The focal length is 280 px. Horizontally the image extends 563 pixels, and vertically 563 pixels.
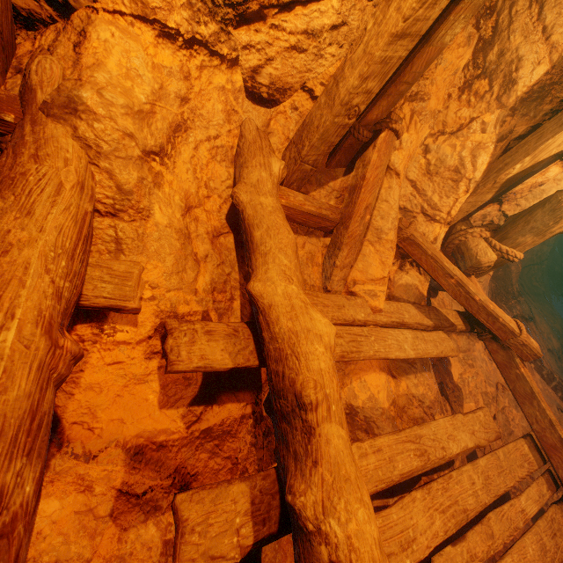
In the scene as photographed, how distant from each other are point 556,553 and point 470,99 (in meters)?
3.45

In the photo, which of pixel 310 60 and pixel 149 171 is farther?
pixel 310 60

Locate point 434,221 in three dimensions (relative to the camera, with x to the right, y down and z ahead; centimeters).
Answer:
(155, -61, 286)

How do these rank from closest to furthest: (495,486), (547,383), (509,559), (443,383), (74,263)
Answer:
(74,263) → (509,559) → (495,486) → (443,383) → (547,383)

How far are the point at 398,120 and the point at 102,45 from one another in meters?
1.82

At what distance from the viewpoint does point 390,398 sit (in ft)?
7.38

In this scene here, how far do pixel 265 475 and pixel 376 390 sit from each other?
1228 millimetres

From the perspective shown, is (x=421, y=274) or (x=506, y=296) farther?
(x=506, y=296)

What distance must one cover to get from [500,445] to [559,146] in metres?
3.12

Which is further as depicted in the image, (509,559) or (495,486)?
(495,486)

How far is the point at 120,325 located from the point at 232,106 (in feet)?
5.18

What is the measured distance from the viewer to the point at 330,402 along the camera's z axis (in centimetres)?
117

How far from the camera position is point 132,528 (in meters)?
1.17

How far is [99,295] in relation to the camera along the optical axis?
47.1 inches

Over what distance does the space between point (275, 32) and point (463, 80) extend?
1.51 metres

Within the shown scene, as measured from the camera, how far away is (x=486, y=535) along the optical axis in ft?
5.74

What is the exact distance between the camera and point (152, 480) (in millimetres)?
1271

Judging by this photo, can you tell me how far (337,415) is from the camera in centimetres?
118

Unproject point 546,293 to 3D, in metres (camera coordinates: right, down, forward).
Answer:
(6.01, 0.27, 6.38)

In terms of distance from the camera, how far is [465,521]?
5.66 ft

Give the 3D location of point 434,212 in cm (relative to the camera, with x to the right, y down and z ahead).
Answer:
(154, -70, 284)

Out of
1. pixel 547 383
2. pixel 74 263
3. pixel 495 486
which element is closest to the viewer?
pixel 74 263

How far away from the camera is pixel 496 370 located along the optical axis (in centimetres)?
376
